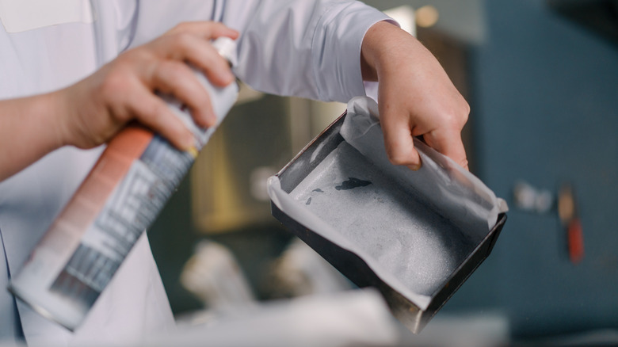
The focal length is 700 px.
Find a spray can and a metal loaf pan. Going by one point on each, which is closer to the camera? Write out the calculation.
Spray can: pixel (111, 211), depth ~ 47.5 cm
Metal loaf pan: pixel (356, 261), depth ~ 54.5 cm
Comparison: 47.5 < 54.5
Closer: spray can
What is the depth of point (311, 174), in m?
0.64
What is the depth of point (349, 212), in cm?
61.6
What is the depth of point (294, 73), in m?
0.74
